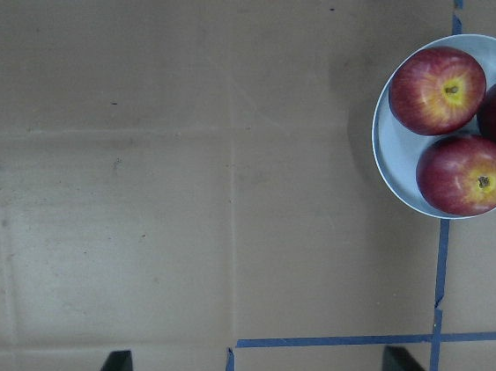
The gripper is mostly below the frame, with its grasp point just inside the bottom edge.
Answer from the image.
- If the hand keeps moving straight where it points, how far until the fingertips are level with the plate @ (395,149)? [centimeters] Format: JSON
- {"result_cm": 27.4}
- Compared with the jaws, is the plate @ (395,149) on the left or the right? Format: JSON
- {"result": "right"}
